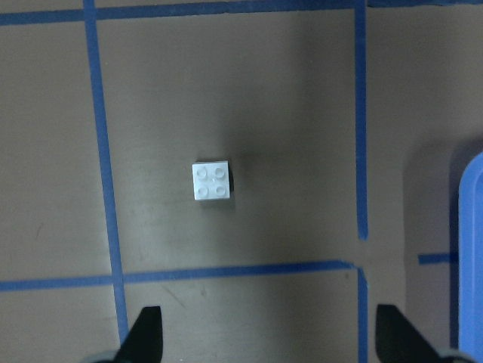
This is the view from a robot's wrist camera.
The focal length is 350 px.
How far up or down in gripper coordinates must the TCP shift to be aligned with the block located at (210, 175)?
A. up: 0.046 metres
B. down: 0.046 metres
A.
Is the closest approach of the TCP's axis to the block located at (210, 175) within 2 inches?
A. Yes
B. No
B.
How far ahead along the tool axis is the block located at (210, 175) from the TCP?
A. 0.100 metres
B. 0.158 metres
B.
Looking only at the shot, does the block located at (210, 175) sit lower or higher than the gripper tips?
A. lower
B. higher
B.
